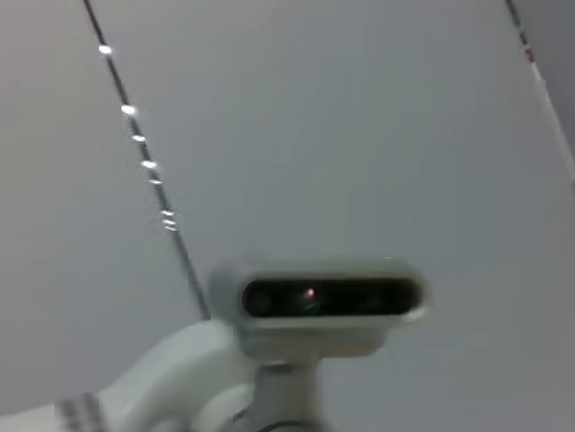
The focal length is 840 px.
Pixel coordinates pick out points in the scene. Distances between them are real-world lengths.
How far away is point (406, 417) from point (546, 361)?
154 millimetres

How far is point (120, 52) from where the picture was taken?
82.9cm

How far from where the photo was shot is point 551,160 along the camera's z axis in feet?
2.821

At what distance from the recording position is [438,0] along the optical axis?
0.864m

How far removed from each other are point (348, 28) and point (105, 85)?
245 millimetres

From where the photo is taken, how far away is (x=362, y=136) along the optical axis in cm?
84.7

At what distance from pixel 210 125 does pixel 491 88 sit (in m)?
0.289

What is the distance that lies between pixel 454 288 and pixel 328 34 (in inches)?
11.21

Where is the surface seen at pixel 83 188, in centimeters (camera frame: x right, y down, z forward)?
(-19.3, -2.6, 81.6)

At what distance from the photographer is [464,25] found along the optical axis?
86.3 cm

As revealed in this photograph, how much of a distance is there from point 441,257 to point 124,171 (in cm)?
32.3

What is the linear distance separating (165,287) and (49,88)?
0.706ft

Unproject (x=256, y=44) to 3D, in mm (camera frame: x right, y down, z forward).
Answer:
(-31, -169, 843)

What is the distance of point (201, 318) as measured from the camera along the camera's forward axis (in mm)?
821

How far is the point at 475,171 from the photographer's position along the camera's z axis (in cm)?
85.3

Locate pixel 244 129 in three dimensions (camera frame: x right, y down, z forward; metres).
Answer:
(-0.042, -0.085, 0.837)

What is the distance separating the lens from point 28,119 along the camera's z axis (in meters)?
0.811

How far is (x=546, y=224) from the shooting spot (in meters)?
0.854
